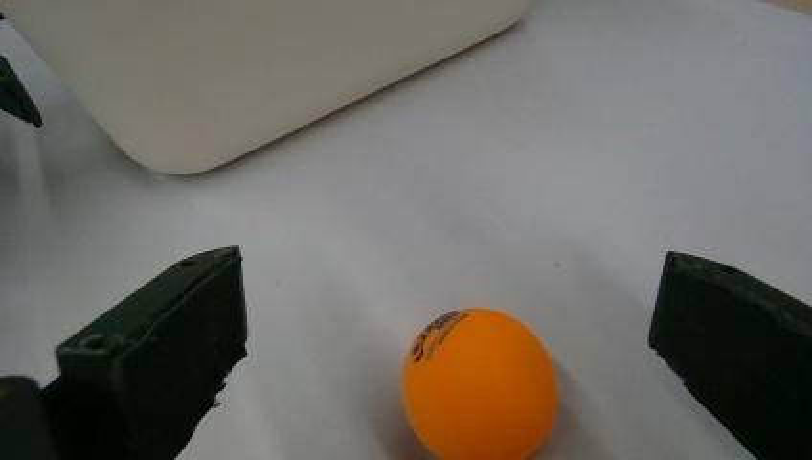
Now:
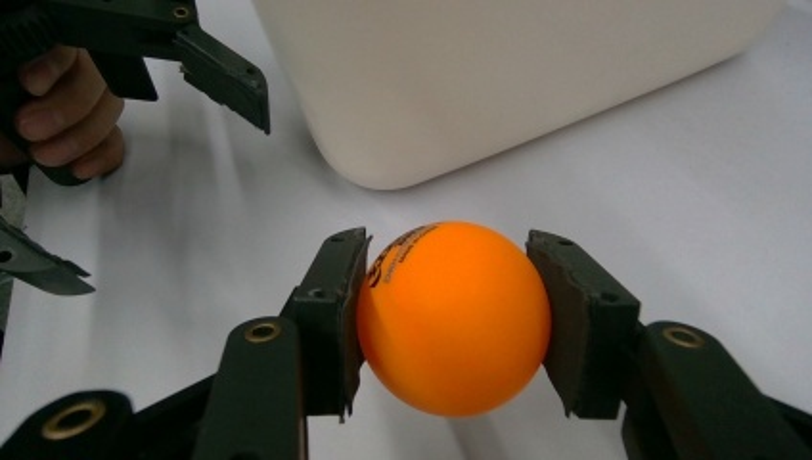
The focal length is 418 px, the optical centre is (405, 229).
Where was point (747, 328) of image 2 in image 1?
[509, 238]
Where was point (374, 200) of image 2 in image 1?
[185, 186]
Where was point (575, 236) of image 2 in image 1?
[370, 188]
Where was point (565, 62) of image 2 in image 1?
[329, 29]
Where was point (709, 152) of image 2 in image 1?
[491, 102]
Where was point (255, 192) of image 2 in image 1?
[63, 197]
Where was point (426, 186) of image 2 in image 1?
[236, 167]
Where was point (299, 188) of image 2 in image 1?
[110, 187]
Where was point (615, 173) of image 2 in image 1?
[410, 130]
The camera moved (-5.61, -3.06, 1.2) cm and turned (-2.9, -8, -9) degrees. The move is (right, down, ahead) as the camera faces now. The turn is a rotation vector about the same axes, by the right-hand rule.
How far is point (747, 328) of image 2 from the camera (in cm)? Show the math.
Same point in image 1: (509, 238)
Lens distortion: small
Without the rotation = (509, 238) rotated by (2.9, 8, 9) degrees = (572, 238)
Disparity in x = 572 - 747 = -175 px
Pixels from centre = 572 - 405 = 167 px
Depth = (focal length · move right - pixels from centre · move ahead) / disparity = (418 · (-5.61) - 167 · 1.2) / (-175) = (-2344.98 - 200.4) / (-175) = -2545.38 / (-175) = 14.5 cm
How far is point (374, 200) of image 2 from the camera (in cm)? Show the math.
Same point in image 1: (185, 186)
Lens distortion: small
Without the rotation = (185, 186) rotated by (2.9, 8, 9) degrees = (264, 140)
Disparity in x = 264 - 374 = -110 px
Pixels from centre = 264 - 405 = -141 px
Depth = (focal length · move right - pixels from centre · move ahead) / disparity = (418 · (-5.61) - (-141) · 1.2) / (-110) = (-2344.98 - (-169.2)) / (-110) = -2175.78 / (-110) = 19.8 cm
